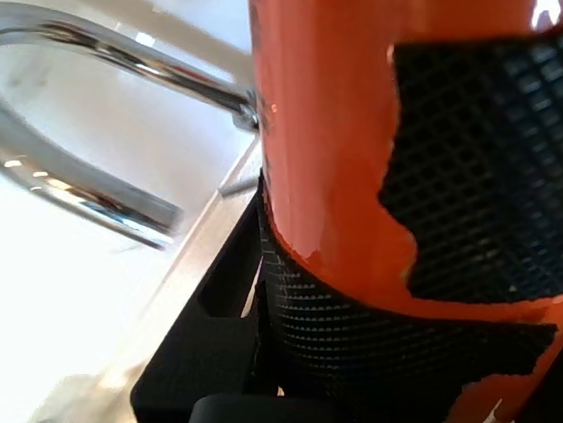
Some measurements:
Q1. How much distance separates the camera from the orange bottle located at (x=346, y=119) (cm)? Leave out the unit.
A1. 5.2

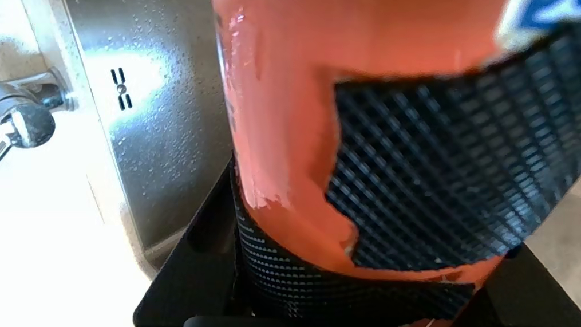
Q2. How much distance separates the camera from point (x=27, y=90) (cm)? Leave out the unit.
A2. 39.2

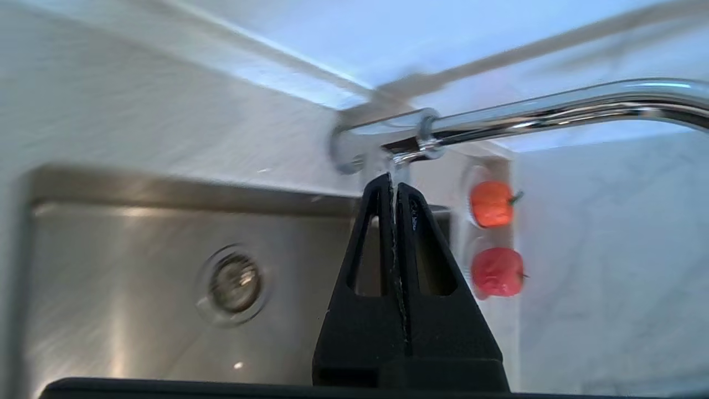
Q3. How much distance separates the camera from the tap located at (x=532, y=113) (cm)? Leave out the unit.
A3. 27.8

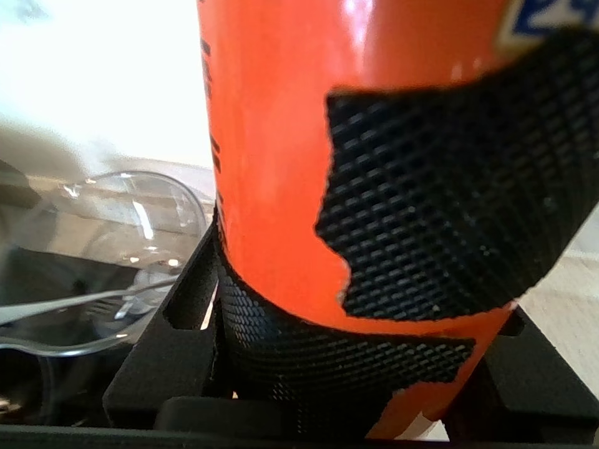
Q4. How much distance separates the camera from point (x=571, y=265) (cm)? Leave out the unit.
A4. 37.6

